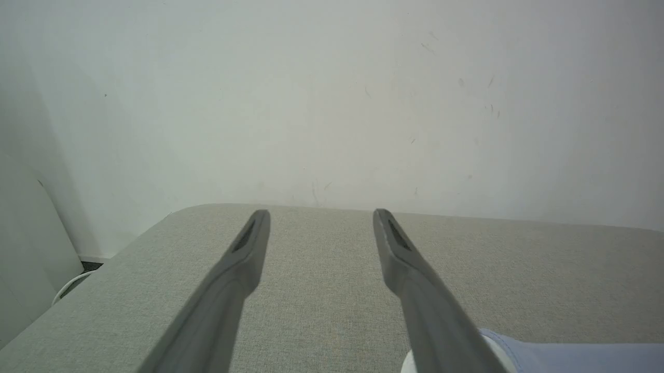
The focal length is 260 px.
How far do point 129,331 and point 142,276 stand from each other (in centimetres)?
9.5

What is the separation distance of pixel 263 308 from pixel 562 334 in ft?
1.021

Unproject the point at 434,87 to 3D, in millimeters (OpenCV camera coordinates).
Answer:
(228, -198, 552)

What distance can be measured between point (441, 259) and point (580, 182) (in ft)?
1.772

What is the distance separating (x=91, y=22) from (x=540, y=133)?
1040mm

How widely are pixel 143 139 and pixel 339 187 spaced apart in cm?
51.1

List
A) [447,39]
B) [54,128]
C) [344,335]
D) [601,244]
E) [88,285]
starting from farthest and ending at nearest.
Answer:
1. [54,128]
2. [447,39]
3. [601,244]
4. [88,285]
5. [344,335]

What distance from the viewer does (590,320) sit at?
259mm

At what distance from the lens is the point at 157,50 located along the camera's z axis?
55.3 cm

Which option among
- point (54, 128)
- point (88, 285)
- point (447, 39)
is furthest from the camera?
point (54, 128)

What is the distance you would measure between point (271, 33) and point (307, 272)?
1.570 feet

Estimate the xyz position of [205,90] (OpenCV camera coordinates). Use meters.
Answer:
(-0.285, -0.202, 0.583)

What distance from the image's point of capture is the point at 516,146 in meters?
0.590

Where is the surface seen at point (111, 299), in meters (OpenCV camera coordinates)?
(-0.269, 0.149, 0.303)

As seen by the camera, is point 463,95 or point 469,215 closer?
point 463,95

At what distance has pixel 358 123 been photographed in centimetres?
59.4

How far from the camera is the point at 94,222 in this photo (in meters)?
0.760

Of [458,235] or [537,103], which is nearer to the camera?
[458,235]

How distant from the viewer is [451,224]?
46.3cm

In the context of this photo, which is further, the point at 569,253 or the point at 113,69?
the point at 113,69

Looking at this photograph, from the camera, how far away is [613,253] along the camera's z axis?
14.92 inches

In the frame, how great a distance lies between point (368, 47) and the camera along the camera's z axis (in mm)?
530

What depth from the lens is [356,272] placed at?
0.330 metres
